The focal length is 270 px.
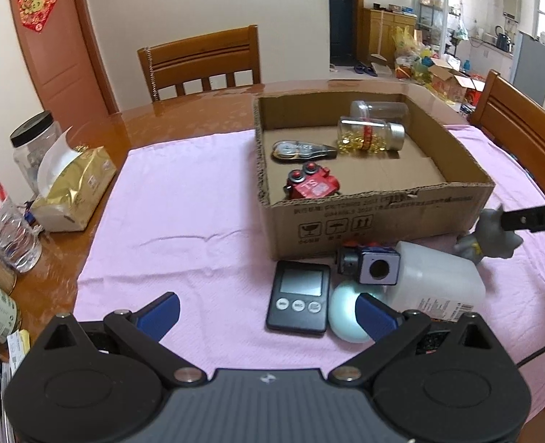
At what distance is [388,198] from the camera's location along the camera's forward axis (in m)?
0.21

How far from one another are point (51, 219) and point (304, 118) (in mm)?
420

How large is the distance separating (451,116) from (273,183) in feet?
1.61

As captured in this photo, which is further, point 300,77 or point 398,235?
point 300,77

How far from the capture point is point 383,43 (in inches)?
113.88

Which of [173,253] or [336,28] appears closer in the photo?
[173,253]

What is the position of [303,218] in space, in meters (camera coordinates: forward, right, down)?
(0.222, 0.025, -0.003)

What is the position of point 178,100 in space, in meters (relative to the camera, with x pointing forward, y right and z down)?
(0.588, -0.228, -0.299)

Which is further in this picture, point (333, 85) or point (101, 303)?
point (333, 85)

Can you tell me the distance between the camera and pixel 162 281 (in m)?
0.26

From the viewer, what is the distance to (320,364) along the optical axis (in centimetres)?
19.5

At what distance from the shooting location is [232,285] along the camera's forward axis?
0.819 feet

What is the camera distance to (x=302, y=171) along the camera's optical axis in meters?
0.28

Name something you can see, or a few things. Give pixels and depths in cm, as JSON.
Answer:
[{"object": "black timer", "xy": [300, 299], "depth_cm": 22.8}, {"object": "gold packet", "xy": [71, 190], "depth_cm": 29.4}, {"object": "glossy brown wooden table", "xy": [184, 114], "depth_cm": 52.2}, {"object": "pink cloth", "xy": [198, 219], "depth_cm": 31.0}, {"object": "cardboard box", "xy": [379, 219], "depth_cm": 23.3}, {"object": "white bottle", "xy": [437, 281], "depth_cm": 18.1}]

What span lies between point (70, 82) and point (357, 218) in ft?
6.62

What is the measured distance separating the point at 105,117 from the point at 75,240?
0.46 metres

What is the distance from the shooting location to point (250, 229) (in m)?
0.29

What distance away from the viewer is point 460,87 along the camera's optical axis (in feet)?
7.39
